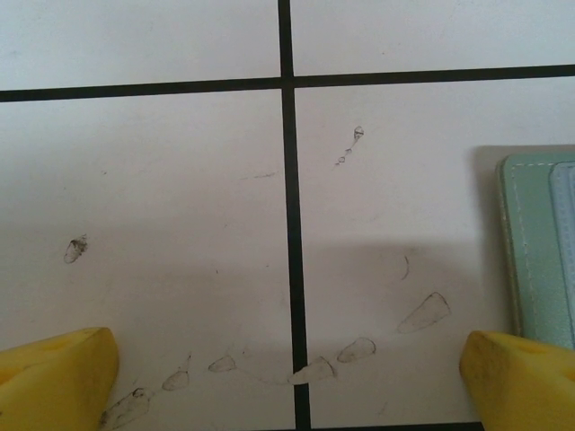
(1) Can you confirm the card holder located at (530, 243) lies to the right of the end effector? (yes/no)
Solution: Yes
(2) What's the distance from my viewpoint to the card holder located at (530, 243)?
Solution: 0.094 m
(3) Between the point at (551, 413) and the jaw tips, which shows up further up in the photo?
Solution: The jaw tips
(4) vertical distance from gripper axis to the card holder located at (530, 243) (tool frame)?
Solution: Up: 0.024 m
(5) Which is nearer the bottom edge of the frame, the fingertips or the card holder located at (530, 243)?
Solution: The fingertips
